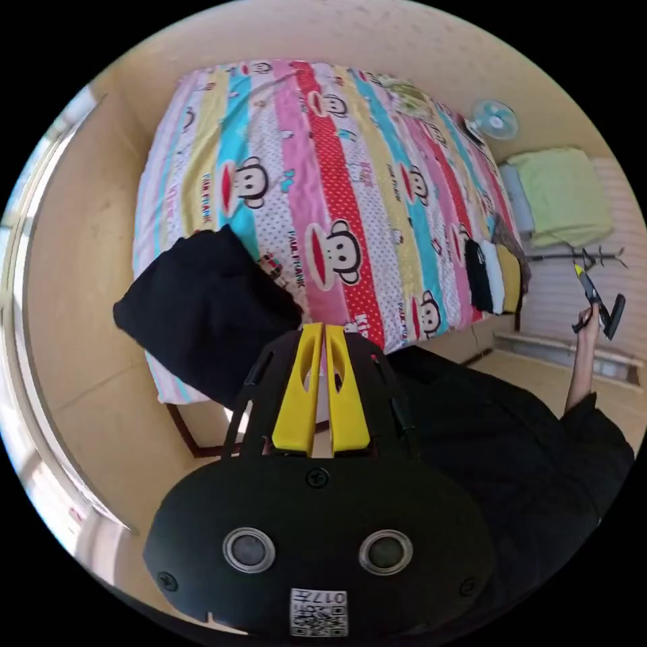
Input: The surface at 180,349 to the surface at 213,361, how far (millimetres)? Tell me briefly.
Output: The distance from the surface at 180,349 to the surface at 213,361 is 54 millimetres.
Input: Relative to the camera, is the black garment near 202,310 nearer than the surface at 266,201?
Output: yes
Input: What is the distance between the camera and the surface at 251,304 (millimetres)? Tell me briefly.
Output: The distance between the lens and the surface at 251,304 is 225 millimetres.
